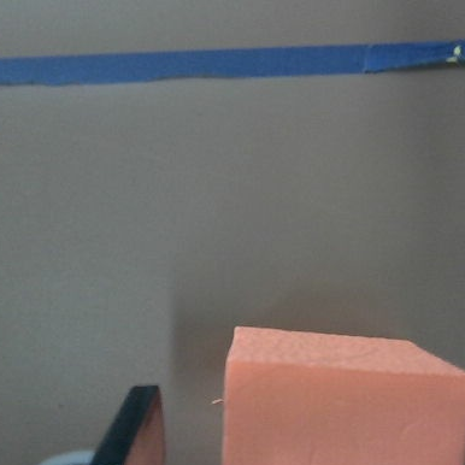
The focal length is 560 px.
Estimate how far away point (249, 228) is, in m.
0.185
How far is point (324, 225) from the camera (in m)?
0.186
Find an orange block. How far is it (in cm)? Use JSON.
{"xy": [346, 427], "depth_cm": 12.4}
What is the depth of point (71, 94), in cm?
18.2
